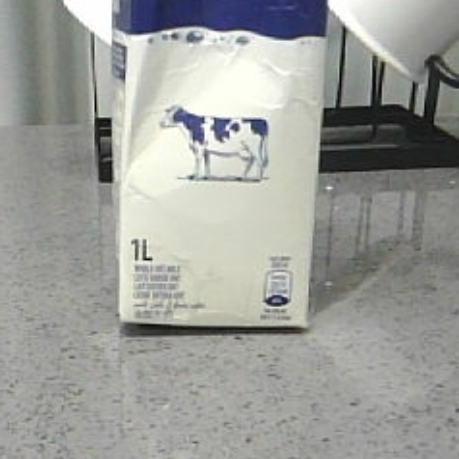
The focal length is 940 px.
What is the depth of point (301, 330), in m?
0.37
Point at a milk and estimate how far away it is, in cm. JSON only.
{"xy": [218, 8], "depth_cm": 32.3}
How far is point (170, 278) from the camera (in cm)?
36.0
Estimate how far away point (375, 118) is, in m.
0.68
